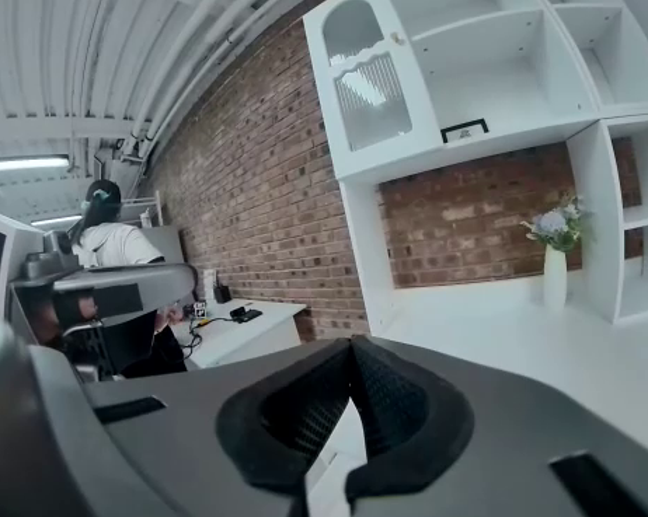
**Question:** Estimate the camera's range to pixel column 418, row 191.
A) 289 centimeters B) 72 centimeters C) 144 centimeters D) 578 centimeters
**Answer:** B)

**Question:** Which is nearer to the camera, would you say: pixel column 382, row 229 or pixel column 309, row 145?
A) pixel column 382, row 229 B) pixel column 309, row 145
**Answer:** A)

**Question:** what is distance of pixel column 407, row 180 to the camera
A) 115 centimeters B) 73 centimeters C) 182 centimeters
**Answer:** B)

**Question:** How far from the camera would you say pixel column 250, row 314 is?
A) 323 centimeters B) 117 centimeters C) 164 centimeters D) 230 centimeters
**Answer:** B)

